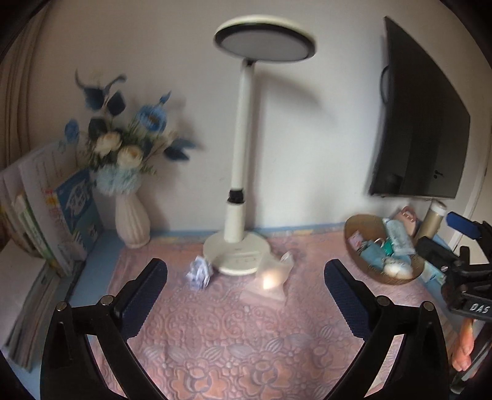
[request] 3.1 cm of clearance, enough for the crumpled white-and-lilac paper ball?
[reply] No.
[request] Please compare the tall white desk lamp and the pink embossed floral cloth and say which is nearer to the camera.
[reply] The pink embossed floral cloth.
